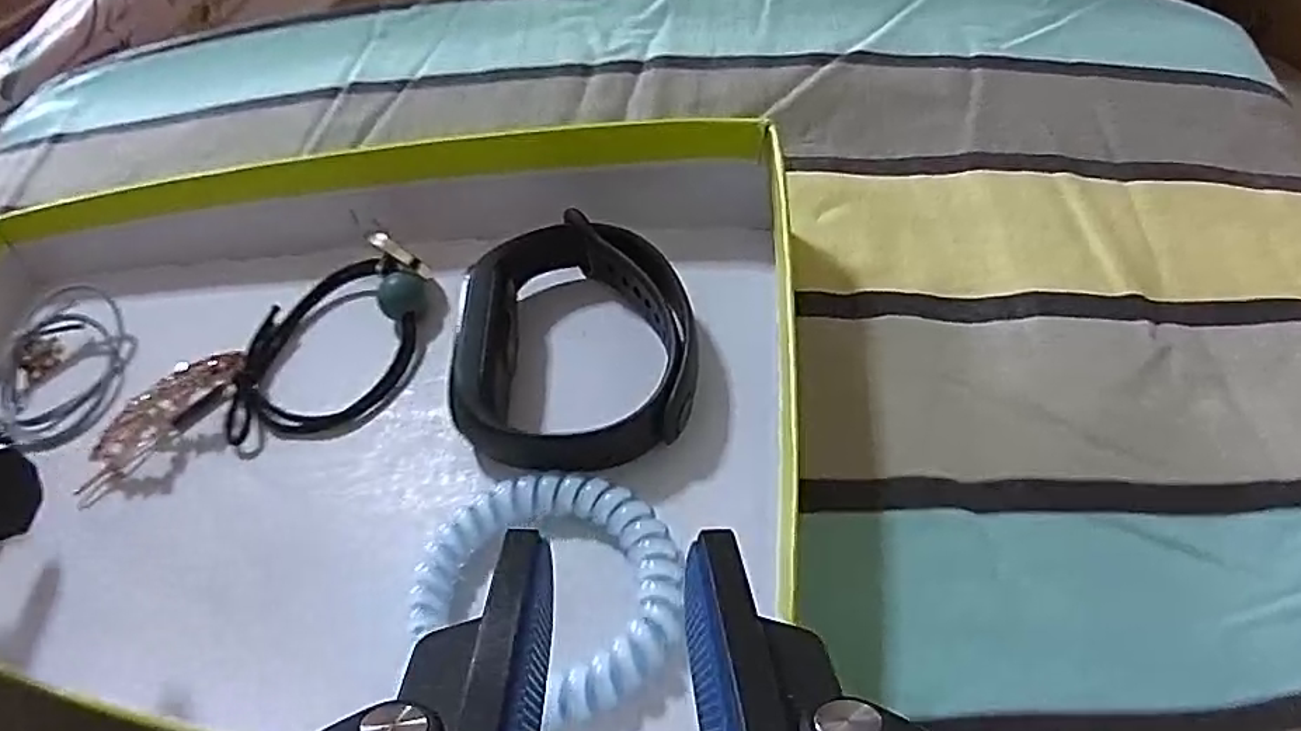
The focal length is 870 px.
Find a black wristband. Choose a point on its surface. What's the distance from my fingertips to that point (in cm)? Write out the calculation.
Where the fingertips would meet: pixel (617, 581), depth ≈ 12.9 cm
Black wristband: pixel (621, 258), depth ≈ 20.1 cm
Ahead = object depth - fingertip depth = 20.1 - 12.9 = 7.2 cm
Right of the fingertips ≈ 0.1 cm
Down from the fingertips ≈ -5.6 cm
Total distance = sqrt(ahead^2 + right^2 + down^2) = sqrt(7.2^2 + 0.1^2 + (-5.6)^2) = 9.1 cm
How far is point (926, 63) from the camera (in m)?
0.253
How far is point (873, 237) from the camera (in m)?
0.214
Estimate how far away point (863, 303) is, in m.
0.202
